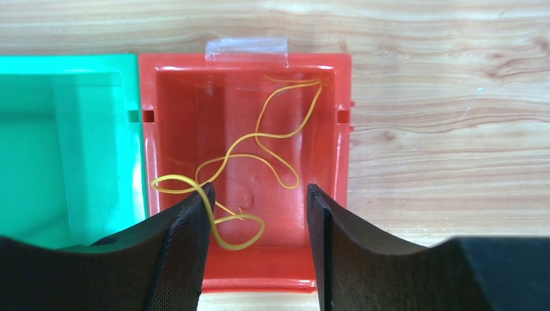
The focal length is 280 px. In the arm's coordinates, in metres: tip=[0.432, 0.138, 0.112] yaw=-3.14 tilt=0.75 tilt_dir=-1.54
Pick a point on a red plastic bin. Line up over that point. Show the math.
Red plastic bin: pixel (203, 100)
Where the gripper would land: (268, 164)
Gap right in the picture ≈ -0.054 m
Gap up in the picture ≈ 0.054 m
Picture right, in the arm's axes = (cos(yaw), sin(yaw)) = (cos(-3.14), sin(-3.14)) = (-1.000, -0.002)
Picture up, in the arm's axes = (-sin(yaw), cos(yaw)) = (0.002, -1.000)
Move = gap right × picture right + gap up × picture up = -0.054 × (-1.000, -0.002) + 0.054 × (0.002, -1.000) = (0.054, -0.054) m
Goal = tip + move = (0.432, 0.138) + (0.054, -0.054) = (0.486, 0.084) m
Distance to move = √(0.054² + (-0.054)²) = 0.076 m
Lined up before the move (within 0.02 m)? 0.076 ≥ 0.02, so no
